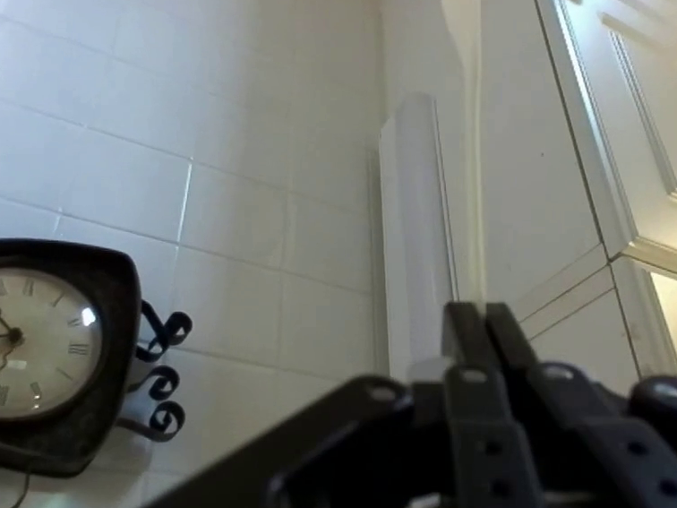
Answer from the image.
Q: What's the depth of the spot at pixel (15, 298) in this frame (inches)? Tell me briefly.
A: The camera sees the spot at pixel (15, 298) at a depth of 21.2 in.
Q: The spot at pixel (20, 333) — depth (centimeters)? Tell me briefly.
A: The spot at pixel (20, 333) lies at roughly 52.3 cm from the camera.
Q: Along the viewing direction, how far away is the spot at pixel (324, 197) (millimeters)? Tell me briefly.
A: In this image, the depth of the spot at pixel (324, 197) is roughly 804 mm.
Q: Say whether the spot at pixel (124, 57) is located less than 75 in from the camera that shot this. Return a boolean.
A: True
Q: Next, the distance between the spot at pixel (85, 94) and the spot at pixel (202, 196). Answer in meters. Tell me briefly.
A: Straight-line distance, the spot at pixel (85, 94) to the spot at pixel (202, 196): 0.166 m.
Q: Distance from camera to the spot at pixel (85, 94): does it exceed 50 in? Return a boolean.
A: False
